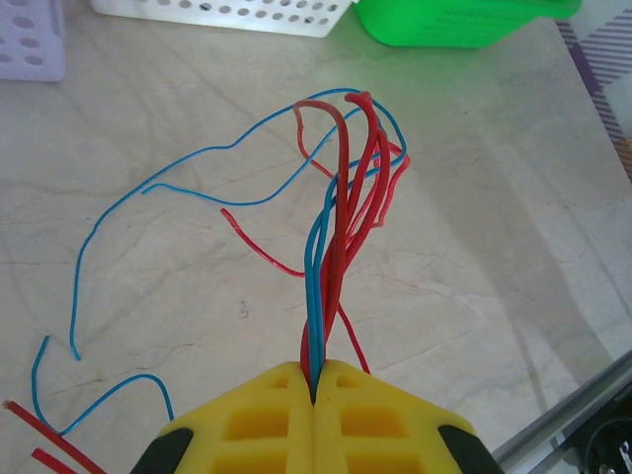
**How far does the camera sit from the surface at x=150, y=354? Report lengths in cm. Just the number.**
22.2

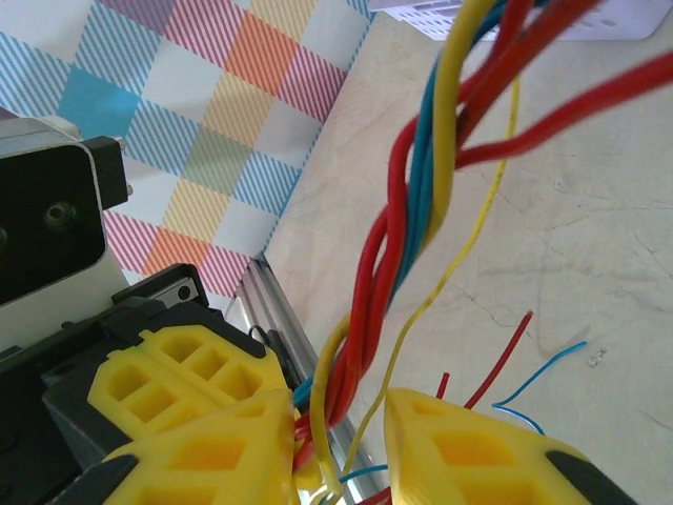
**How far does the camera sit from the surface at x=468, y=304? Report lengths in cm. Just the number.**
28.9

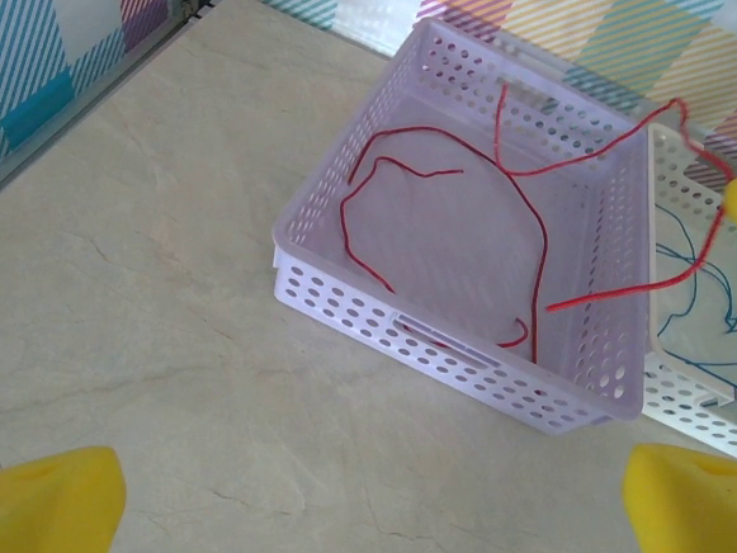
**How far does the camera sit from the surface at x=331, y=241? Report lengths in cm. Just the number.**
40.6

